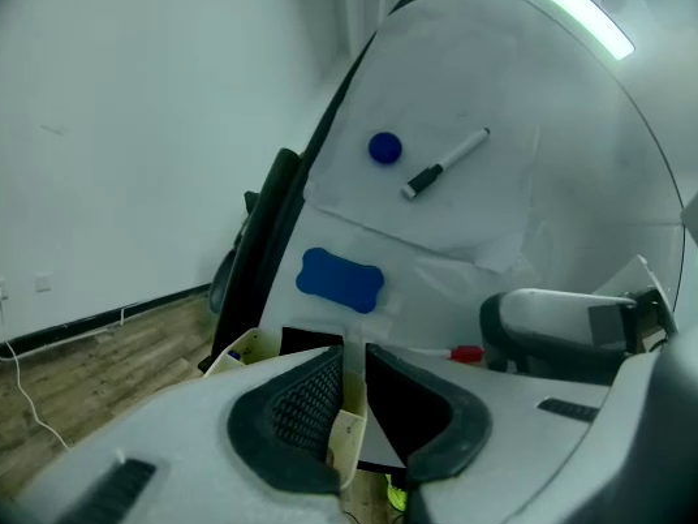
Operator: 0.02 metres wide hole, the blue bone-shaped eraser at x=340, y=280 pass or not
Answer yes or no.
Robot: no
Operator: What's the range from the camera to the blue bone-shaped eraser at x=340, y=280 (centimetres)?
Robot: 16.3 centimetres
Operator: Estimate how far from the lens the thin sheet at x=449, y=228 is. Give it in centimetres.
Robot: 16.2 centimetres
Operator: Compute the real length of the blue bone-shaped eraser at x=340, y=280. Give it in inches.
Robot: 2.7 inches
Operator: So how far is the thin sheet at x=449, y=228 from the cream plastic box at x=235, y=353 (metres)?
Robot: 0.213 metres
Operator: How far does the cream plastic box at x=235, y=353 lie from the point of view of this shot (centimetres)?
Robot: 13.9 centimetres
